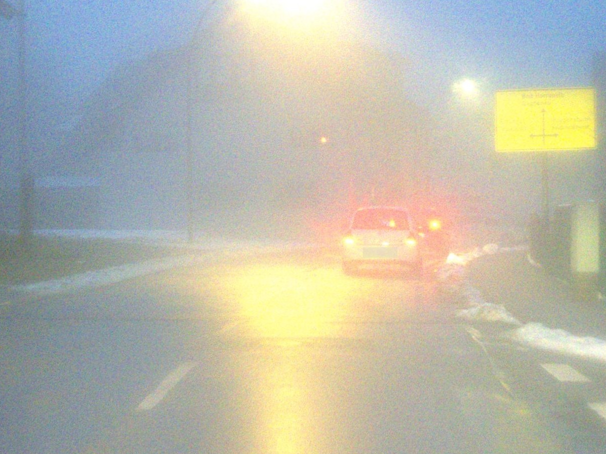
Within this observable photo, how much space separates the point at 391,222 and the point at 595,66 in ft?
45.4

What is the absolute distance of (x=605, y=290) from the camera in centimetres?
2392

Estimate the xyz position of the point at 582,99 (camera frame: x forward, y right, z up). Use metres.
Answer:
(46.24, 7.59, 3.44)

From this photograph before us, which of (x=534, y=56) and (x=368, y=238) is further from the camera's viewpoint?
(x=534, y=56)

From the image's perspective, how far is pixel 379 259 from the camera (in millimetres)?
34485

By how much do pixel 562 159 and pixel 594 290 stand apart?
22.8 m

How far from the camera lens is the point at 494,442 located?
46717 mm

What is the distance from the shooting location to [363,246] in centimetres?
3451

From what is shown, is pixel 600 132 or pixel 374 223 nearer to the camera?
pixel 374 223

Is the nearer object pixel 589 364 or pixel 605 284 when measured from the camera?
pixel 589 364

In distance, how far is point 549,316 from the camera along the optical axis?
17.7 meters

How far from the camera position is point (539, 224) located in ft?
153

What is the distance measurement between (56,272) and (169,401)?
14.5 metres

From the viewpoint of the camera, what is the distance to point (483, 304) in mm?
21148

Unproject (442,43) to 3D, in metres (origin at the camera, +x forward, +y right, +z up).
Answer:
(46.79, 3.82, 4.99)

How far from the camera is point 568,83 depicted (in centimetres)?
4639

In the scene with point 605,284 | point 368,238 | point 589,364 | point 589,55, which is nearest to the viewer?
point 589,364

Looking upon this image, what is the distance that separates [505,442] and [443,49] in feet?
35.5

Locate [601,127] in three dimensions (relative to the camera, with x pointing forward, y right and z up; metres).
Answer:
(46.14, 8.08, 2.70)

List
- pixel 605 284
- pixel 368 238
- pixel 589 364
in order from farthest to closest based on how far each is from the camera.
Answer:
pixel 368 238 > pixel 605 284 > pixel 589 364

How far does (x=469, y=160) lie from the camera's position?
47.0m

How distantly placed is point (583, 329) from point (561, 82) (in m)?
30.3

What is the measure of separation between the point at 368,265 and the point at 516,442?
14.0 m
